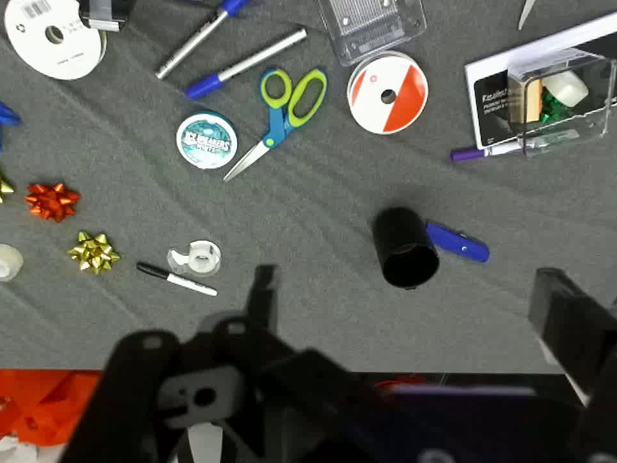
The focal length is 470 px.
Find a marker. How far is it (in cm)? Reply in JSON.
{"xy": [177, 278], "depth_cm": 77.7}
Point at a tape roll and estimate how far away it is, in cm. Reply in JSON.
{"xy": [202, 257], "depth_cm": 75.7}
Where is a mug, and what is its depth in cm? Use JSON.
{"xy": [402, 240], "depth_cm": 65.9}
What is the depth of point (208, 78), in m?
0.582
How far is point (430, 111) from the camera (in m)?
0.640
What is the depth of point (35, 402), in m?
1.665
